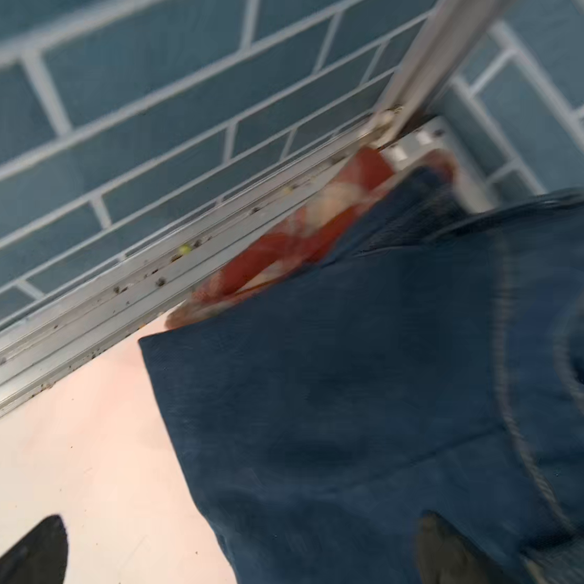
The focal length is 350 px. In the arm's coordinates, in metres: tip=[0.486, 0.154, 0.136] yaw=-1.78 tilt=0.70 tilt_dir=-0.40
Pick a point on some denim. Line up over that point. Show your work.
Denim: pixel (357, 434)
Spot straight below the gripper: (211, 473)
Gap right in the picture ≈ 0.065 m
Gap up in the picture ≈ 0.016 m
Picture right, in the arm's axes = (cos(yaw), sin(yaw)) = (cos(-1.78), sin(-1.78)) = (-0.208, -0.978)
Picture up, in the arm's axes = (-sin(yaw), cos(yaw)) = (0.978, -0.208)
Move = gap right × picture right + gap up × picture up = 0.065 × (-0.208, -0.978) + 0.016 × (0.978, -0.208) = (0.002, -0.067) m
Target = tip + move = (0.486, 0.154) + (0.002, -0.067) = (0.488, 0.087) m
Distance to move = √(0.002² + (-0.067)²) = 0.067 m
Lined up before the move (within 0.02 m)? 0.067 ≥ 0.02, so no
